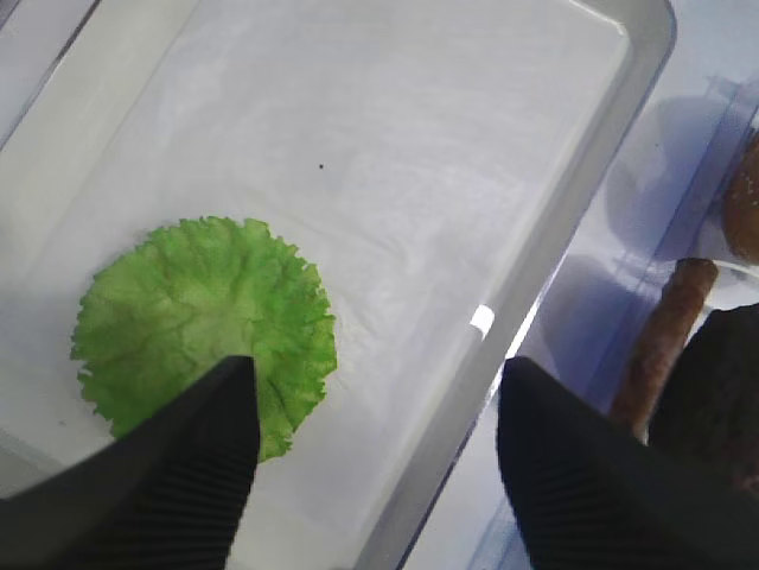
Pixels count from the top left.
fingertips to the lettuce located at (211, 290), forward component along the gripper's pointing direction only (inches)? Roughly is fine. Return JSON. -> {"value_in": 6}
How far is the lettuce laterally from where the fingertips are (inches)? Roughly is fine. Return JSON. Use signs: + is right. -> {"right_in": -3}
